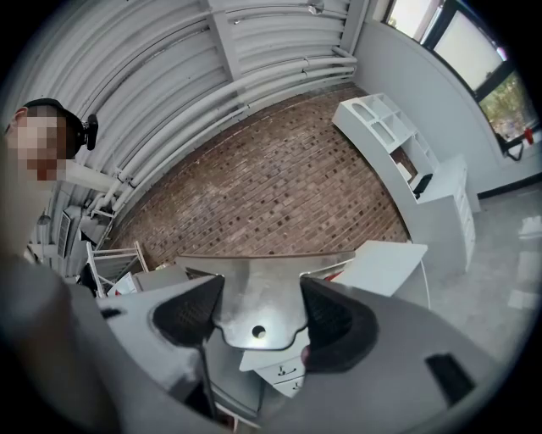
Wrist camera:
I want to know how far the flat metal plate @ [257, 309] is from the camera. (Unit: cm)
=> Roughly 7.5 centimetres.
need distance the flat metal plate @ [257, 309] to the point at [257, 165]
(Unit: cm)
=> It's about 123.5 centimetres.
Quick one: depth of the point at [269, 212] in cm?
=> I'd say 111.8 centimetres.
